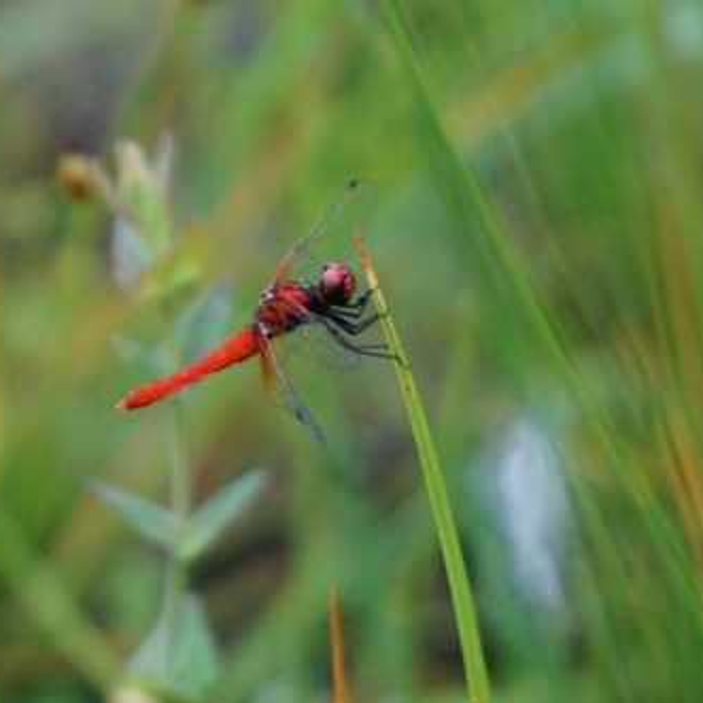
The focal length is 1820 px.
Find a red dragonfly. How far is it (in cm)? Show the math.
Location: (298, 313)
Edges: (132, 408), (376, 194)
Size in pixels = √((376 - 132)² + (408 - 194)²) = 325 px
Real size ≈ 2.6 cm
Depth = focal length × real size / size in pixels = 1820 × 2.6 / 325 = 14.6 cm
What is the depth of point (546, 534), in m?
0.150
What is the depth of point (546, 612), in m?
0.149
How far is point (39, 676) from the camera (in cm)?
18.9
